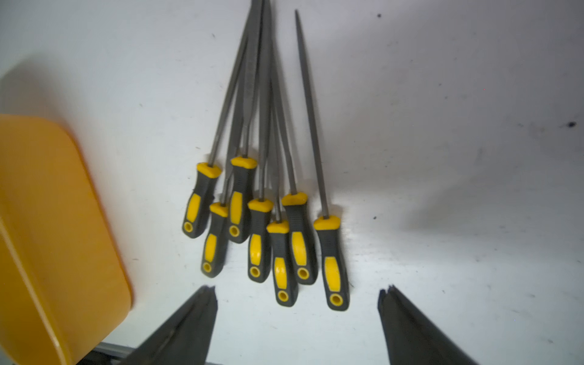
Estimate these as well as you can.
Which direction, left or right, aligns the end effector with the black-and-yellow handle located at 195,219? Format: JSON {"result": "left"}
how much further forward from the jaw tips to the black-and-yellow handle located at 195,219
[centimeters] Format: JSON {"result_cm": 6.8}
